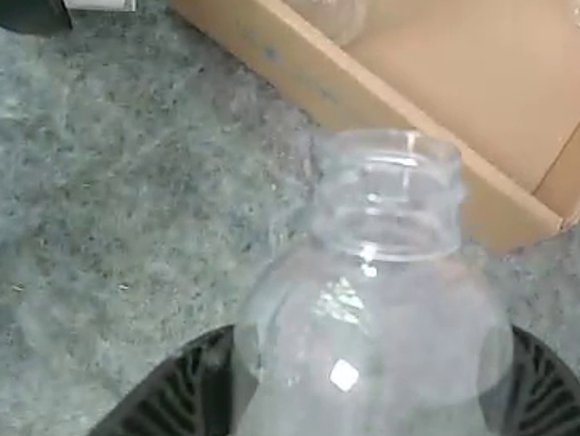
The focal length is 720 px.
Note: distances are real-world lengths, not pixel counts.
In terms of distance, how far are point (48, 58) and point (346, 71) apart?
4.57 inches

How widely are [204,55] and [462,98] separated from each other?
100 millimetres

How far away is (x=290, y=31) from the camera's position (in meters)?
0.221

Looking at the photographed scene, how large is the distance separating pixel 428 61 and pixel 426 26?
0.61 inches

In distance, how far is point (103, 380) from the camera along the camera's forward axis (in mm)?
242

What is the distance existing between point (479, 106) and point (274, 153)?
0.273 feet

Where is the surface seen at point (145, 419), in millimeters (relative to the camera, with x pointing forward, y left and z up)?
(104, 20, -28)

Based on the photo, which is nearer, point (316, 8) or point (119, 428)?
point (119, 428)

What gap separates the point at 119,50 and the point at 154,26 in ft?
0.053

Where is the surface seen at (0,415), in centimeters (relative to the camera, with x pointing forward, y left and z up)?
(23.7, 8.9, -6.2)

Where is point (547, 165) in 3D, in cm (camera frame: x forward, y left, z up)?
(27.3, -10.0, 2.0)

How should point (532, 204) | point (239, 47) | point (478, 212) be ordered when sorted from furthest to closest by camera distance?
point (239, 47) → point (478, 212) → point (532, 204)

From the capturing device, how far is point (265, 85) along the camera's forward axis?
27.3 cm

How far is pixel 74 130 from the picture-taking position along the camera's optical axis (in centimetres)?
26.4

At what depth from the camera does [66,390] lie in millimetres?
240

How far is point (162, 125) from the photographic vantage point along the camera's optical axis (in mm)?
267

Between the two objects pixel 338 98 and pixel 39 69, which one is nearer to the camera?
pixel 338 98

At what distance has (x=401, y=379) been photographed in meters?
0.117

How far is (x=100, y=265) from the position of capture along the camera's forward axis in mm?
251

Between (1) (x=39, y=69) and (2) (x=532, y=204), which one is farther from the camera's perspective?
(1) (x=39, y=69)

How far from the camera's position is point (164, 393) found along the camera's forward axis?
0.110 m

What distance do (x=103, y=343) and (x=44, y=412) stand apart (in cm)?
2.7

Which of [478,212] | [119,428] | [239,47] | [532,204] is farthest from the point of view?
[239,47]
